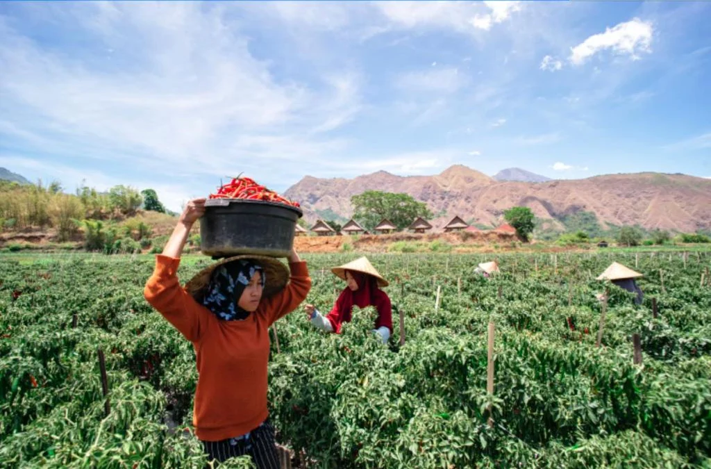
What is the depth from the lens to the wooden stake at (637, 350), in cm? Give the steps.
Edge pixels: (636, 333), (638, 364)
Actual size across the view: about 32.9 cm
Size in pixels = sqrt((638 - 636)^2 + (364 - 333)^2) = 31 px
Focal length: about 350 px
Distance = focal length * actual size / size in pixels = 350 * 32.9 / 31 = 371.5 cm
